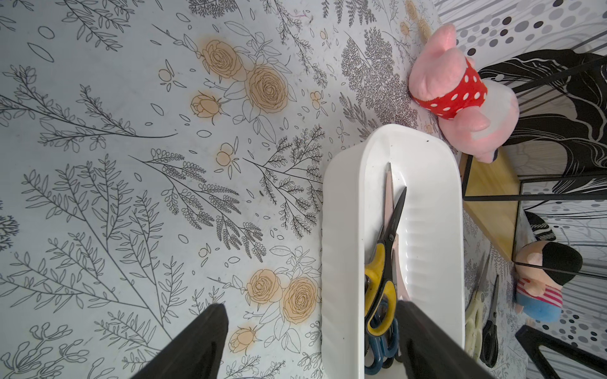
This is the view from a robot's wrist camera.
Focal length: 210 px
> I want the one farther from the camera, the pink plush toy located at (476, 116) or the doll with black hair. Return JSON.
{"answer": "doll with black hair"}
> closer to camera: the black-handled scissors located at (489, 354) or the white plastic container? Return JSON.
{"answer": "white plastic container"}
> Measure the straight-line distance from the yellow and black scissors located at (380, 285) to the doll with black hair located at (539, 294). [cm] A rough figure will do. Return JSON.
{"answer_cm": 52}
